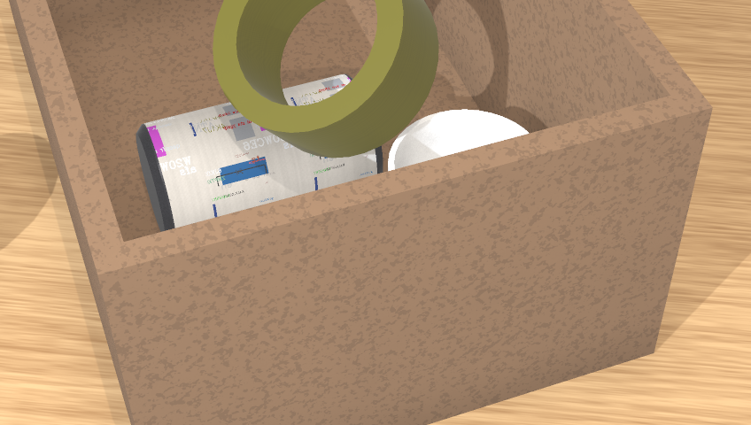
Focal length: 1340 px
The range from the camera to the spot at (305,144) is 66.4 cm.
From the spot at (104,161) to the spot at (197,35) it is 12.0 cm.
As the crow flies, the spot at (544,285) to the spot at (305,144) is 14.1 cm.
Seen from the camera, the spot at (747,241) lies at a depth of 73.6 cm.
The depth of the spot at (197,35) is 85.4 cm.
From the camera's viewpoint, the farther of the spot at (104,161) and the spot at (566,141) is the spot at (104,161).
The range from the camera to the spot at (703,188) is 76.4 cm.
